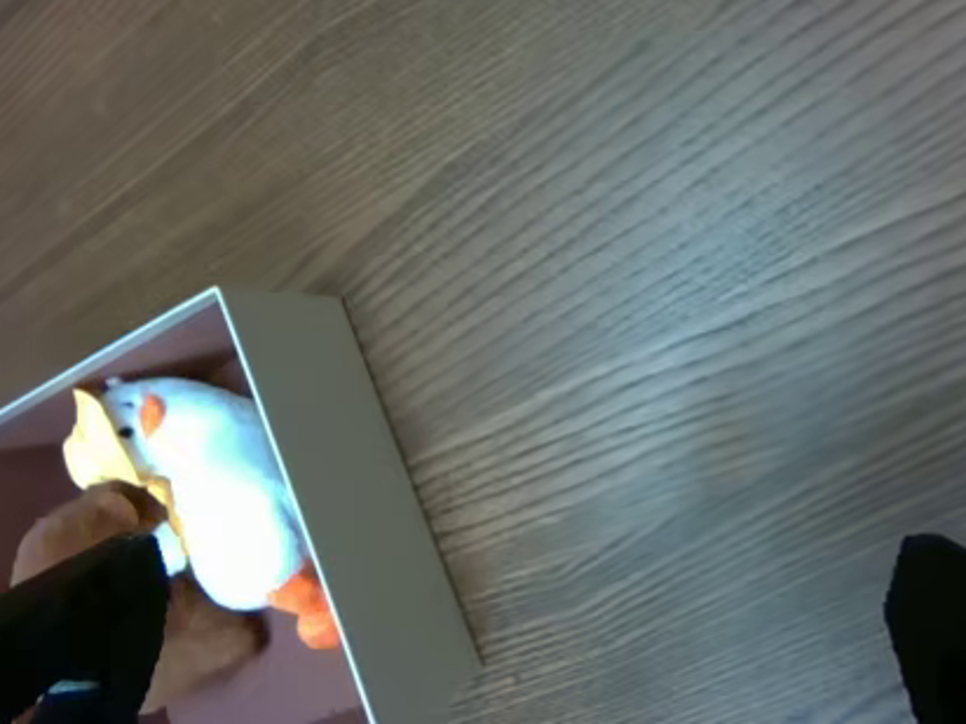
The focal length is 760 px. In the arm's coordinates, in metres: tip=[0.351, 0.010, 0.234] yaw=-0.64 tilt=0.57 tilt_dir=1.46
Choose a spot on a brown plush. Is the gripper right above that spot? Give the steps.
Brown plush: at (212, 638)
Spot straight below the gripper: (694, 413)
Gap right in the image ≈ -0.221 m
Gap up in the image ≈ -0.112 m
Image right, in the arm's axes = (cos(yaw), sin(yaw)) = (cos(-0.64), sin(-0.64)) = (0.802, -0.597)
Image up, in the arm's axes = (-sin(yaw), cos(yaw)) = (0.597, 0.802)
Move = gap right × image right + gap up × image up = -0.221 × (0.802, -0.597) + (-0.112) × (0.597, 0.802) = (-0.244, 0.042) m
New position = tip + move = (0.351, 0.010) + (-0.244, 0.042) = (0.107, 0.052) m
Distance to move = √((-0.244)² + 0.042²) = 0.248 m
Lined up (within 0.02 m)? 0.248 ≥ 0.02, so no
